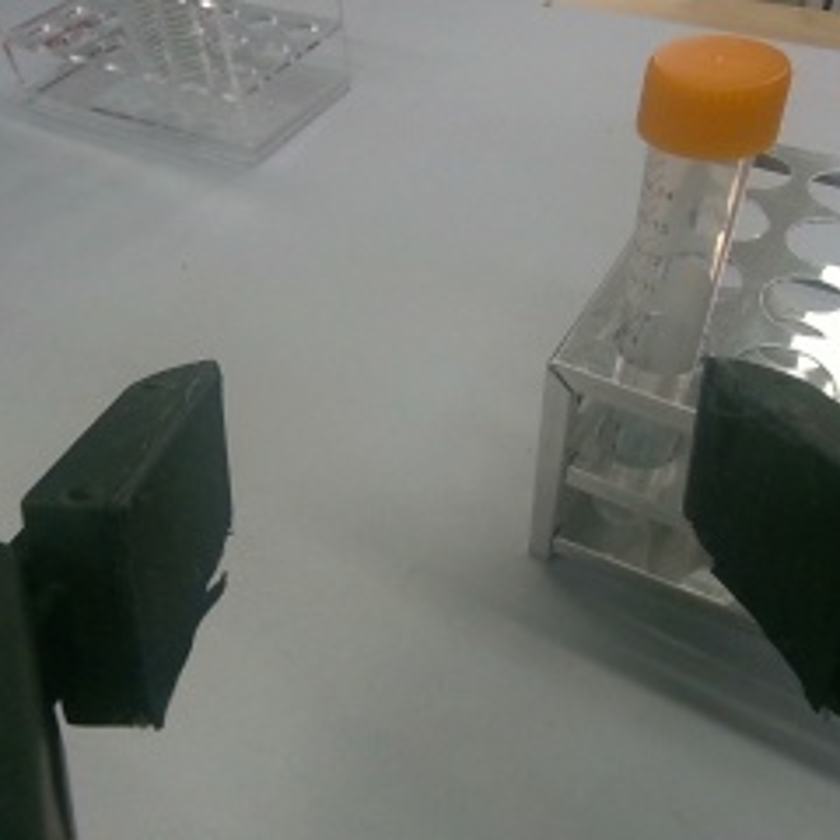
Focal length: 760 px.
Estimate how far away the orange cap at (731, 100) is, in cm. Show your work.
Real span ≈ 2.0 cm
Opposite edges: (644, 83), (781, 111)
Span in the image = √((781 - 644)² + (111 - 83)²) = 140 px
Depth = focal length × real span / span in the image = 760 × 2.0 / 140 = 10.9 cm
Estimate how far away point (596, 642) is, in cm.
18.9
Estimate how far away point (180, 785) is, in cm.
17.1
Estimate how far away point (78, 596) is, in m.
0.071
